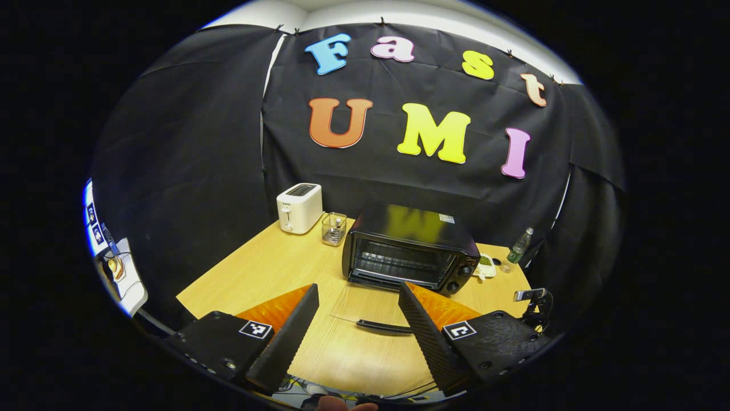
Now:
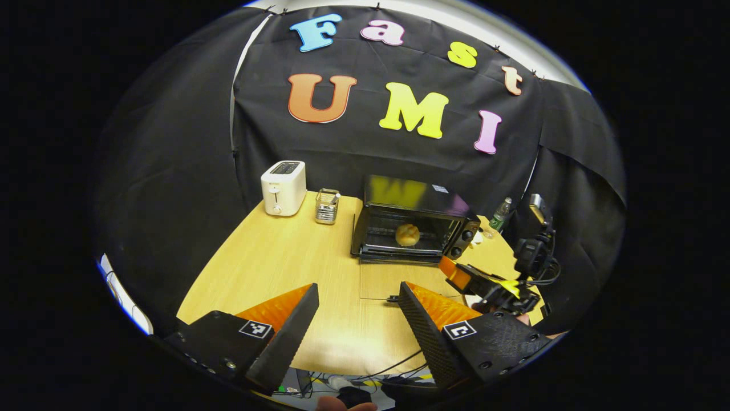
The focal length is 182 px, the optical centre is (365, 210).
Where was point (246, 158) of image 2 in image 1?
[273, 178]
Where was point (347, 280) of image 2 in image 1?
[334, 299]
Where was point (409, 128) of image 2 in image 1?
[429, 152]
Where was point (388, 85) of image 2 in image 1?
[404, 107]
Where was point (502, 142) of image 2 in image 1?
[532, 164]
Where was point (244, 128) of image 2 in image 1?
[272, 149]
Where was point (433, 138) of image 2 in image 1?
[455, 164]
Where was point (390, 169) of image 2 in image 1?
[409, 197]
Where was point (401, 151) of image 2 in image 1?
[421, 178]
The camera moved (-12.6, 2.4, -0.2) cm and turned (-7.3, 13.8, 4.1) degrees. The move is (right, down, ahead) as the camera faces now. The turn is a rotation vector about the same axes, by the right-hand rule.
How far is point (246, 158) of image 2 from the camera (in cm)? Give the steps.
Same point in image 1: (273, 178)
Lens distortion: too large to triangulate
Estimated depth ≈ 69.5 cm
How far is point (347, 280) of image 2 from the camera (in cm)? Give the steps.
Same point in image 1: (334, 299)
Lens distortion: too large to triangulate
Estimated depth ≈ 40.7 cm
